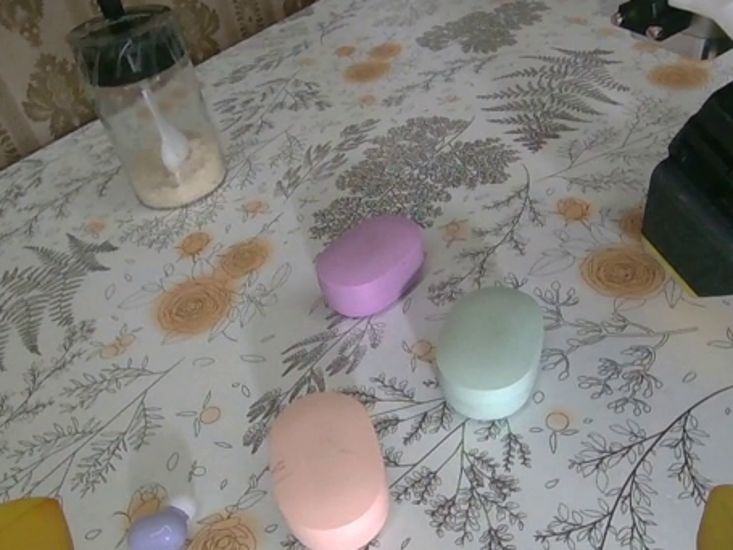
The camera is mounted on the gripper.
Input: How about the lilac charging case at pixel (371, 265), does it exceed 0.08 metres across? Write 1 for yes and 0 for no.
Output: 0
